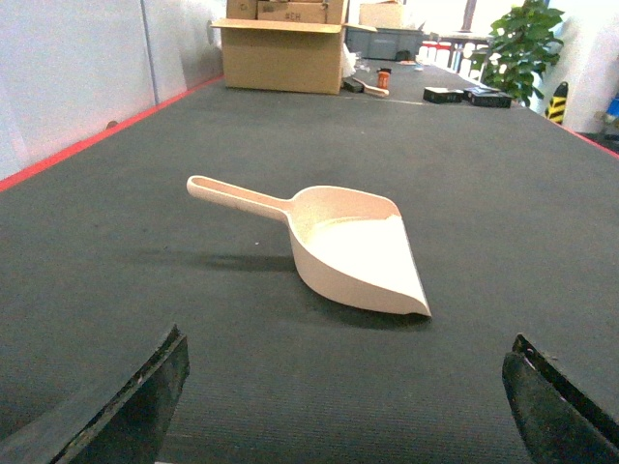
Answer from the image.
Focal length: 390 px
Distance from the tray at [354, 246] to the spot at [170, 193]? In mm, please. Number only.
353

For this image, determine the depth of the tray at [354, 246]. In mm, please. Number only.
526

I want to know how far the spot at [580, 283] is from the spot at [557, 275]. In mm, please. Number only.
26

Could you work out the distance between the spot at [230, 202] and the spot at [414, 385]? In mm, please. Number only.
276

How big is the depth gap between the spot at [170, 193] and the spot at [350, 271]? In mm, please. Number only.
207

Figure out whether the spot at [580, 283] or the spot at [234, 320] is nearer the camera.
spot at [234, 320]

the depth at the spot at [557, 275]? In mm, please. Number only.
488

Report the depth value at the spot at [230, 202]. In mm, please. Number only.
451

